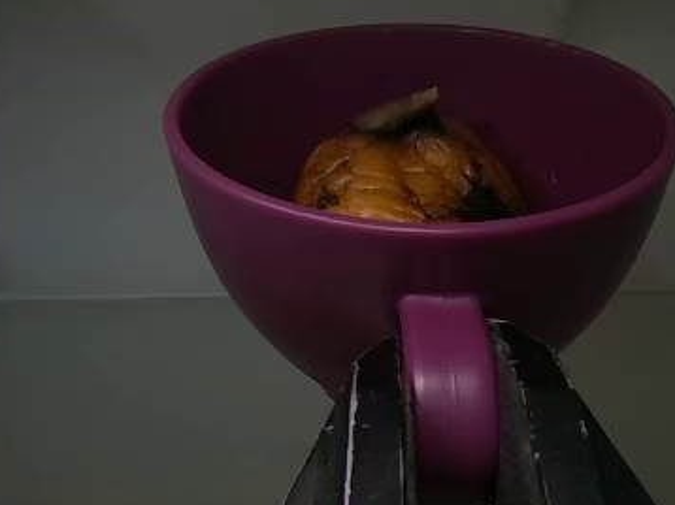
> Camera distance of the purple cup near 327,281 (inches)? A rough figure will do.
Approx. 4 in.
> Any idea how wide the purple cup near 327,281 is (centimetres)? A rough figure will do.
Approx. 9 cm.
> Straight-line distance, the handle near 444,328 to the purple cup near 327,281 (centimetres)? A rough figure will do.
Approx. 2 cm.
